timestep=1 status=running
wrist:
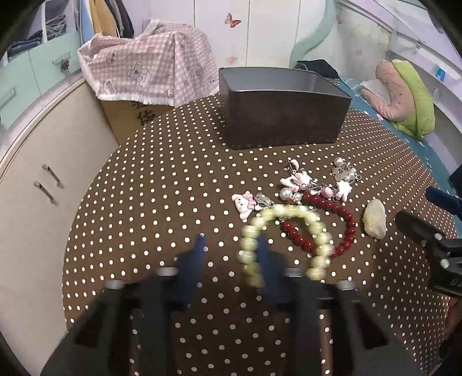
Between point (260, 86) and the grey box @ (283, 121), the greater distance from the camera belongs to point (260, 86).
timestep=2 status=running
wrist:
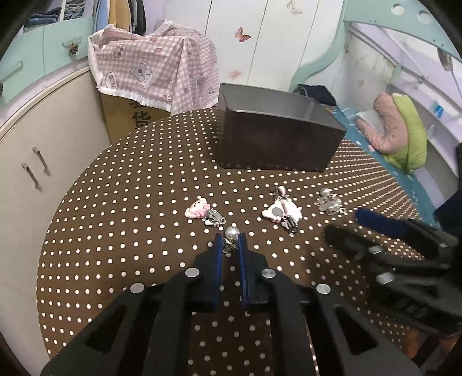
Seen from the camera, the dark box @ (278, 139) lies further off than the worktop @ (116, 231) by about 4.3 centimetres.
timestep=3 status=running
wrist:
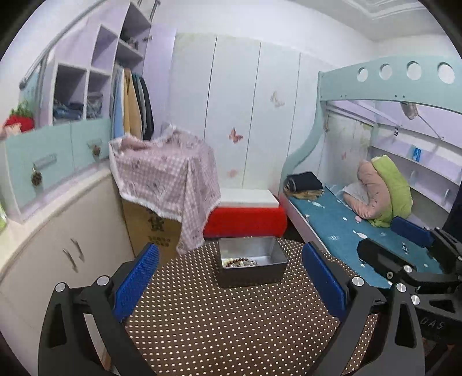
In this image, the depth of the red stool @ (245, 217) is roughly 146.0 centimetres.
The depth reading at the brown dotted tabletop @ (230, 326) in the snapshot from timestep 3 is 26.2 centimetres.
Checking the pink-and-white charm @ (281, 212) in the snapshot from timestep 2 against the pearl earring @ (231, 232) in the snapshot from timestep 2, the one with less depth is the pearl earring.
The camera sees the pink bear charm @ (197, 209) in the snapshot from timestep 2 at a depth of 14.6 centimetres.
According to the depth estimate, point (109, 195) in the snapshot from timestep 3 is 80.1 centimetres from the camera.
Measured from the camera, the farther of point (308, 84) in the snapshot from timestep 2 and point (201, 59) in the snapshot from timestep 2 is point (308, 84) in the snapshot from timestep 2.
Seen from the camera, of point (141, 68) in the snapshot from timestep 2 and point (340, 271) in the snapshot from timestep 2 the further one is point (141, 68) in the snapshot from timestep 2.
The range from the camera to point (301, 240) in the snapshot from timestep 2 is 14.7 centimetres.
